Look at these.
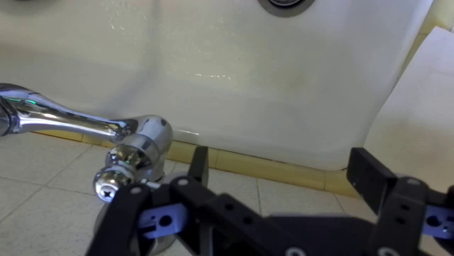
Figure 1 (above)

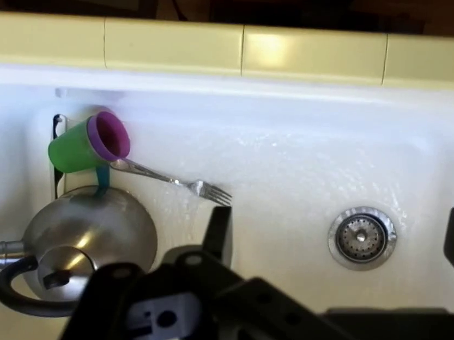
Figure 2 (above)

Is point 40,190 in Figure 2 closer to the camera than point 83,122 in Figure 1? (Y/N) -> N
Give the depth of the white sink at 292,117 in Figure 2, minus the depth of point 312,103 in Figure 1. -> 15.2 cm
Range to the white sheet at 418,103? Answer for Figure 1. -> Roughly 31.2 cm
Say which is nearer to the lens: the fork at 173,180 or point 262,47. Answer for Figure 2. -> Point 262,47
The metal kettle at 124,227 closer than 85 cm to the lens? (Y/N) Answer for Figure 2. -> Y
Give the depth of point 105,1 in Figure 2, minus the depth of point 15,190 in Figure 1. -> 120.7 cm
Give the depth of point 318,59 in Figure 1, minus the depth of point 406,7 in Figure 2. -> -84.1 cm
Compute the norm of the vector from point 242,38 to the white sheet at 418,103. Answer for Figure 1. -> Roughly 28.0 cm
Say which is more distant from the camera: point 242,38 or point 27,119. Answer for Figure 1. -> Point 242,38
